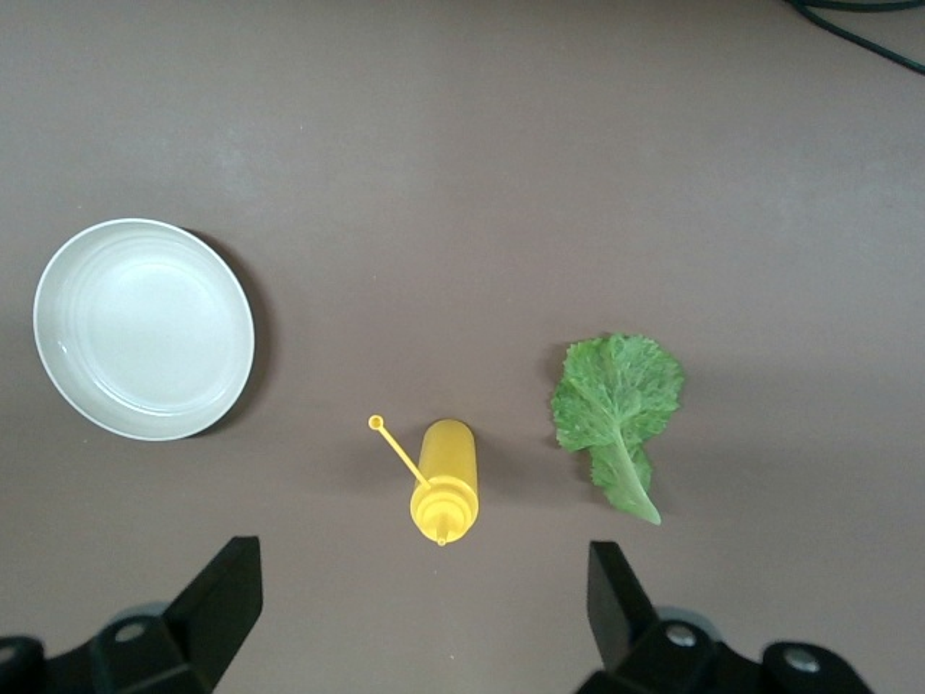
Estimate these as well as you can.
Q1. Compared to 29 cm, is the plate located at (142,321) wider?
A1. no

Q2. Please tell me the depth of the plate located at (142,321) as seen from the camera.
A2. 51.2 cm

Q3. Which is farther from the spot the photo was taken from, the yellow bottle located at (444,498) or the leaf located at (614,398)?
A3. the leaf

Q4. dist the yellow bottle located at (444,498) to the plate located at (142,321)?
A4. 33.8 cm

